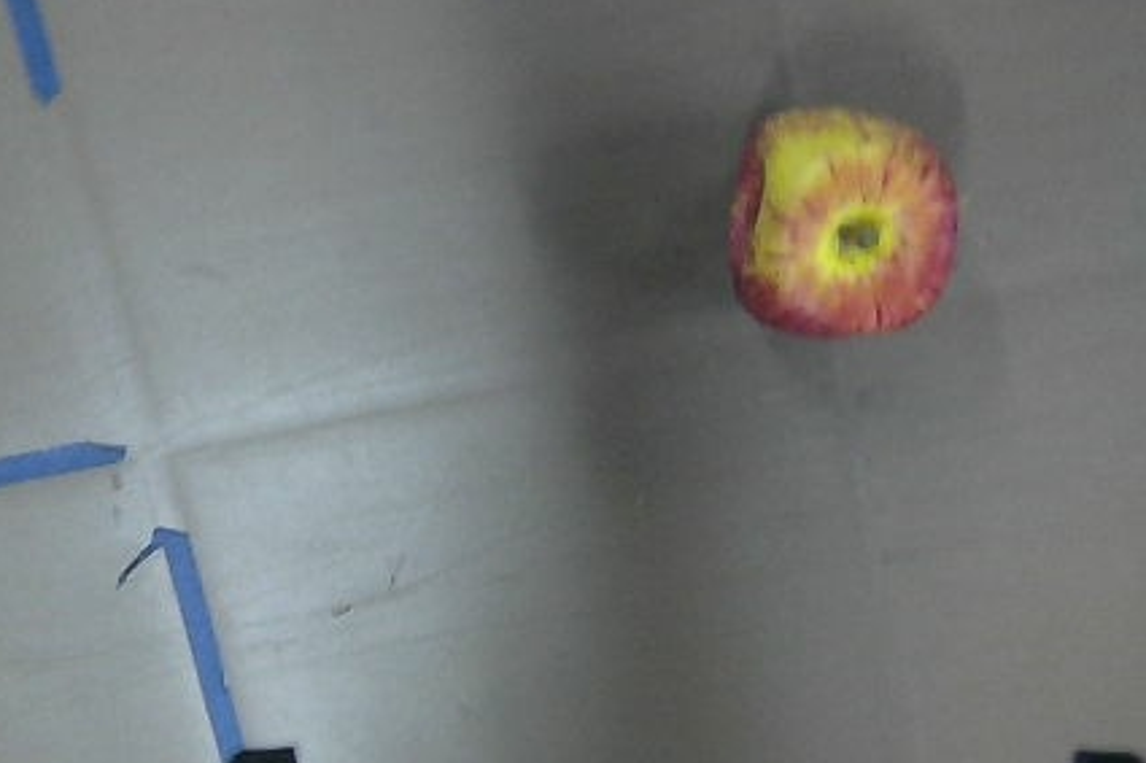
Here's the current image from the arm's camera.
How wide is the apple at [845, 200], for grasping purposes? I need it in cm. 6.3
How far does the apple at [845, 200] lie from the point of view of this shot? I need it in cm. 35.0
